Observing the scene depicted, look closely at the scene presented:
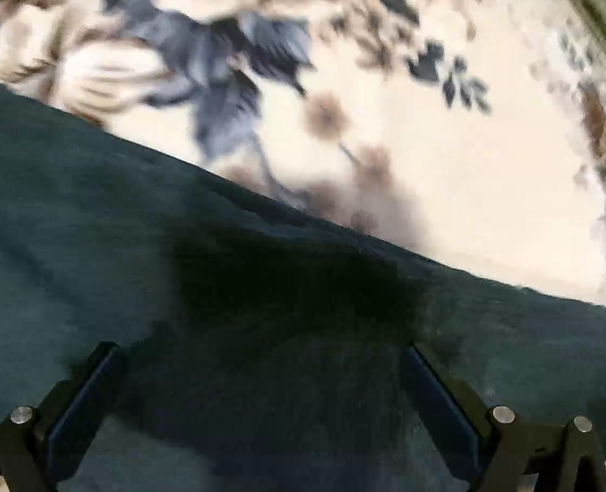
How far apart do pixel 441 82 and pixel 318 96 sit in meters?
0.093

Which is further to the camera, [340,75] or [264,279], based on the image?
[340,75]

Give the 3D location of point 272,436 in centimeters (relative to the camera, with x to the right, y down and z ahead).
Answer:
(-1.2, 8.9, 13.5)

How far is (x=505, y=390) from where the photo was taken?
167 millimetres

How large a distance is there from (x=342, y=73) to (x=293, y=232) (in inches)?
3.95

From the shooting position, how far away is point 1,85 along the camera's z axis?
0.382 ft

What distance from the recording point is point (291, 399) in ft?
0.459

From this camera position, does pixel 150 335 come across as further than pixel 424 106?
No

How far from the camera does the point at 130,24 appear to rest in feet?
0.477

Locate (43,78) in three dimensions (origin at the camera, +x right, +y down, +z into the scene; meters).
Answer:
(-0.149, -0.101, 0.130)

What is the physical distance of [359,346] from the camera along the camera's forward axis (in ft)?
0.497

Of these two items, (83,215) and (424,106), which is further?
(424,106)

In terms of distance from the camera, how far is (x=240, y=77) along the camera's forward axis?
0.517 feet

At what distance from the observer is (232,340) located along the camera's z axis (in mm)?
138

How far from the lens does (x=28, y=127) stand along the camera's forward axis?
12.0 centimetres

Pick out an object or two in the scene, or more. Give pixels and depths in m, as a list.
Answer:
- floral blanket [448, 141]: 0.183 m

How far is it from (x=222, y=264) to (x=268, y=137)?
67 mm
